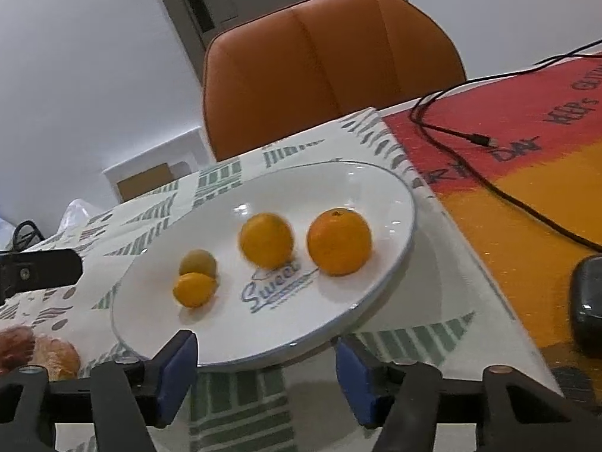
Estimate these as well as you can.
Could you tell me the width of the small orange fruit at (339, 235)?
39 mm

